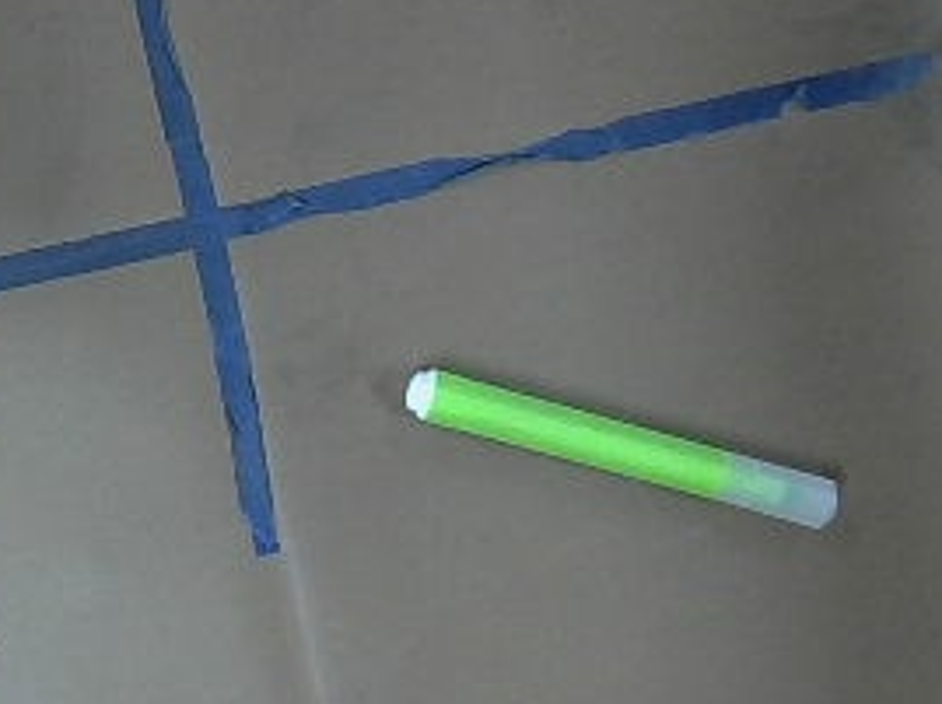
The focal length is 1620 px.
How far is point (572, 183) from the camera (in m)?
0.484
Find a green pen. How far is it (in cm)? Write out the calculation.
Pixel: (499, 415)
Edges: (408, 389), (836, 508)
Size in pixels = sqrt((836 - 408)^2 + (508 - 389)^2) = 444 px
Actual size: about 13.7 cm
Distance from the camera = focal length * actual size / size in pixels = 1620 * 13.7 / 444 = 50.0 cm
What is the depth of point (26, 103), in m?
0.479
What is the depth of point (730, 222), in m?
0.487
